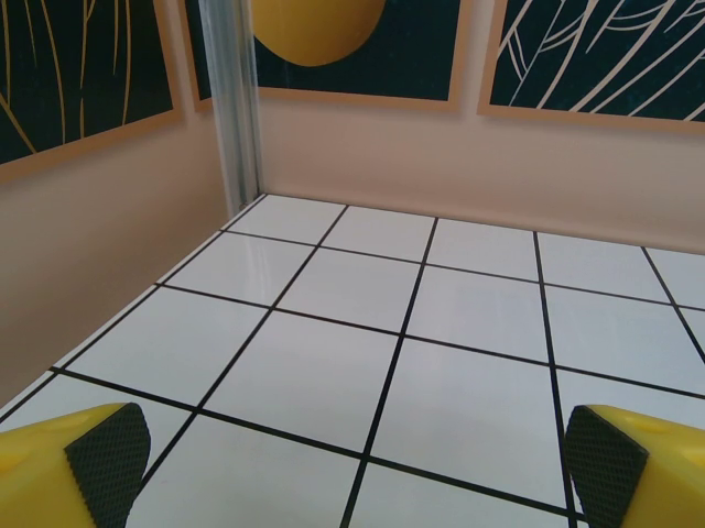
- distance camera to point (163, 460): 22.1 cm
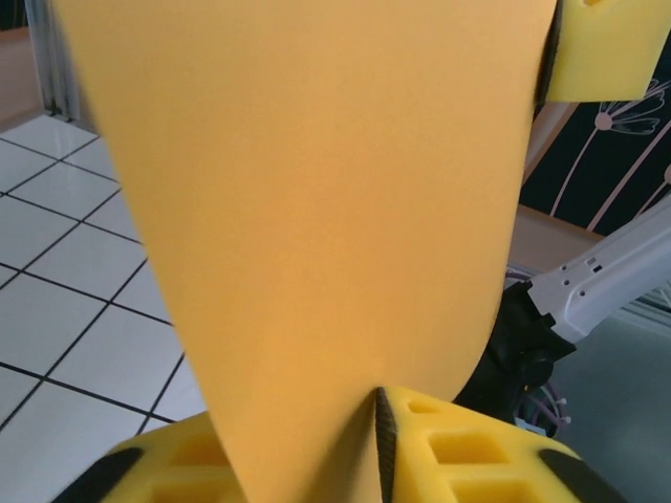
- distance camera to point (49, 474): 32.2 cm
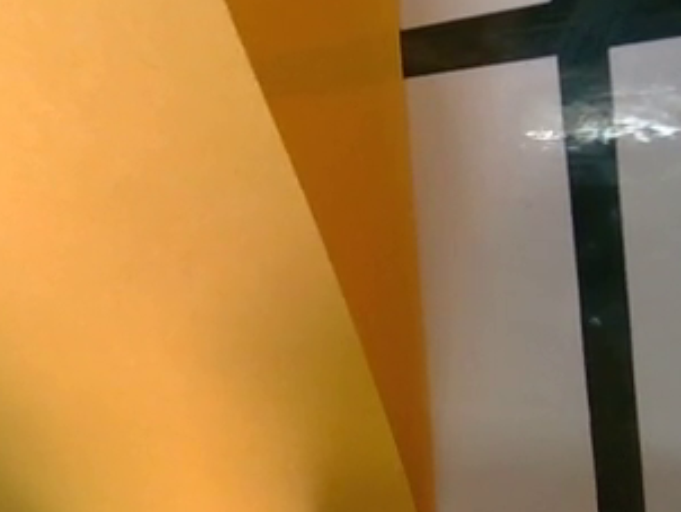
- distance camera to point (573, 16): 6.7 cm
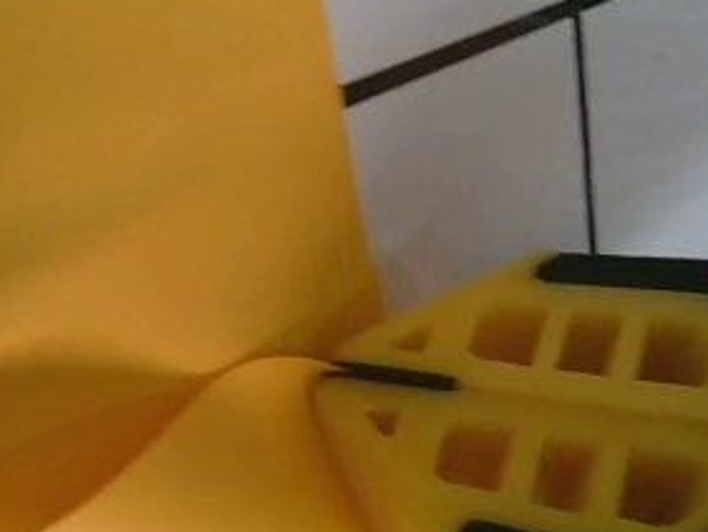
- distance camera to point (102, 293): 13.0 cm
